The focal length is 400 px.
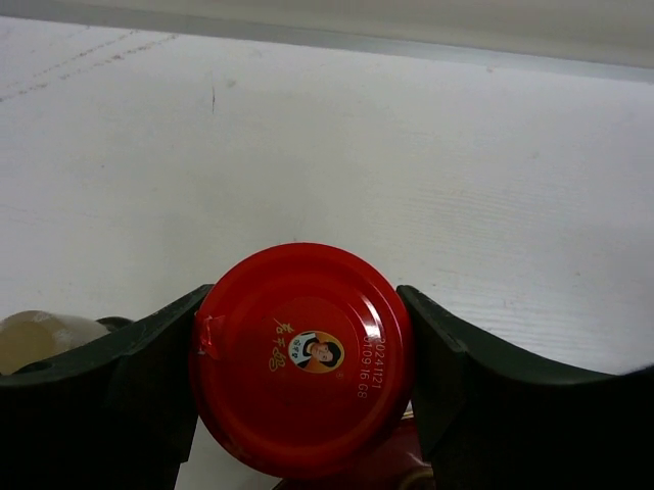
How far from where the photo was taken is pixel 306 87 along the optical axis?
32.3cm

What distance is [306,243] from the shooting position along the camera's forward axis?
0.415 feet

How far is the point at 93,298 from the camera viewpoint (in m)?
0.273

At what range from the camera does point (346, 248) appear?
0.283 meters

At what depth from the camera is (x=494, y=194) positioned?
0.295 metres

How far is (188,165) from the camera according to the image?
0.992 ft

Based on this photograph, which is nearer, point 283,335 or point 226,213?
point 283,335

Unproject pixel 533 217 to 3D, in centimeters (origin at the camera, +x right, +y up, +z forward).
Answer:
(15.7, 2.4, 29.0)

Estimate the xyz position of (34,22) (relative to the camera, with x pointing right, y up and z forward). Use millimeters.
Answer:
(-249, 199, 345)

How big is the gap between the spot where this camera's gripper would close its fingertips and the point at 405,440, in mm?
147

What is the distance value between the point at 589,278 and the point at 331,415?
25.1 centimetres

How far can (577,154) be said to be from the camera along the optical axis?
1.002 ft

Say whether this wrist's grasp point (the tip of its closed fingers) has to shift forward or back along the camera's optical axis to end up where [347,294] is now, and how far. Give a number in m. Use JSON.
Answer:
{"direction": "back", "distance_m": 0.030}

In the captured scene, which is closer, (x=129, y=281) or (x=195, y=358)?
(x=195, y=358)

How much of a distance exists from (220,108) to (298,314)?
0.252 meters

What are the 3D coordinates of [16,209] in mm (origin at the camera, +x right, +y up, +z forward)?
(-225, 30, 293)

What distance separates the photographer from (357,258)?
0.125 m

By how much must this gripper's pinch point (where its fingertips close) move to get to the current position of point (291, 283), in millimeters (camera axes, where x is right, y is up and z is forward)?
(-4, 7, -29)

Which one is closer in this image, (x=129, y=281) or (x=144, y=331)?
(x=144, y=331)

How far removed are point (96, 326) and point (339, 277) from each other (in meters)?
0.087

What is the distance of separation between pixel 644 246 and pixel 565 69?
0.160 meters

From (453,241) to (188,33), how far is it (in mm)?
286

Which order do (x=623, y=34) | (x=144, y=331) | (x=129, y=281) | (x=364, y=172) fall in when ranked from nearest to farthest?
(x=144, y=331) < (x=129, y=281) < (x=364, y=172) < (x=623, y=34)

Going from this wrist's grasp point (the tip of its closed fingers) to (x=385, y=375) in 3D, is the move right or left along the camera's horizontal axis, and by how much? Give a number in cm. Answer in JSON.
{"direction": "right", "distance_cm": 2.3}

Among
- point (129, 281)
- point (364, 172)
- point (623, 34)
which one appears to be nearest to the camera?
point (129, 281)

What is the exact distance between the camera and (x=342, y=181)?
29.8 cm

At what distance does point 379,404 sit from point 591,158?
29.7 centimetres
